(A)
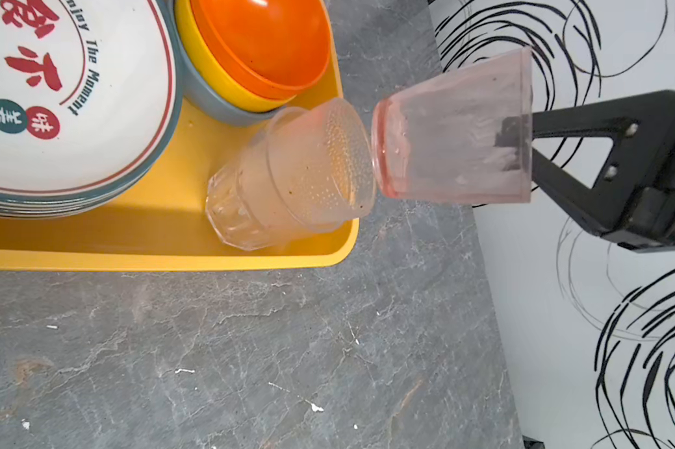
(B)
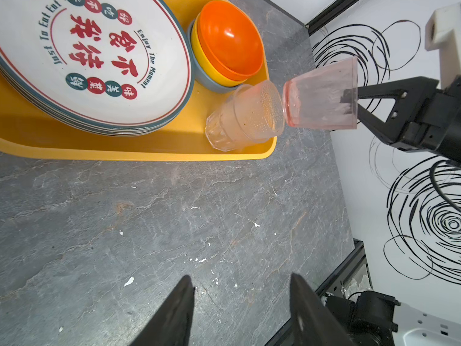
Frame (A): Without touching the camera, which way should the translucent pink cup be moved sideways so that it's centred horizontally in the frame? left
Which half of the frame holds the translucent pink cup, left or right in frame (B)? right
